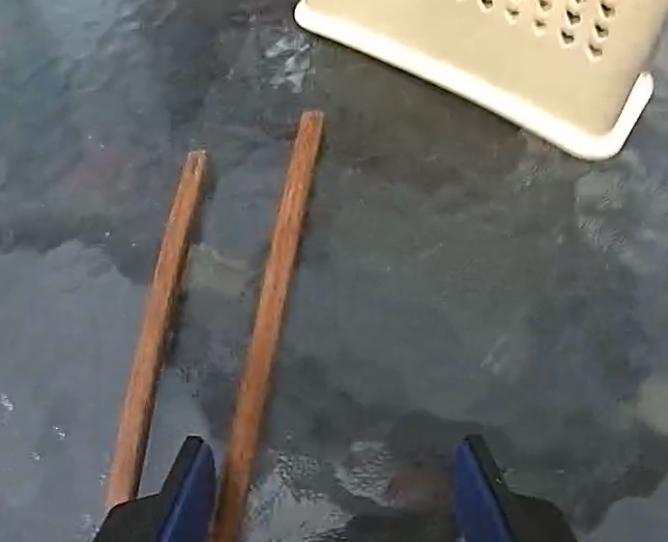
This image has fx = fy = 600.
<question>Estimate the distance between the camera and the spot at pixel (76, 284).</question>
<answer>Roughly 15.8 centimeters</answer>
<question>Distance of the spot at pixel (134, 256) relative to the spot at pixel (174, 510)?</question>
<answer>Roughly 9.1 centimeters</answer>
<question>In the actual world, the spot at pixel (76, 284) is how far from the spot at pixel (68, 338)?</question>
<answer>Roughly 1.7 centimeters</answer>
<question>What's the difference between how far the spot at pixel (441, 154) is and how far the spot at pixel (68, 338) is from the camera?</question>
<answer>Roughly 3.3 centimeters</answer>
<question>Estimate depth: the spot at pixel (300, 189).</question>
<answer>Roughly 17.5 centimeters</answer>
<question>What's the camera depth reading for the spot at pixel (174, 510)?</question>
<answer>Roughly 9.0 centimeters</answer>
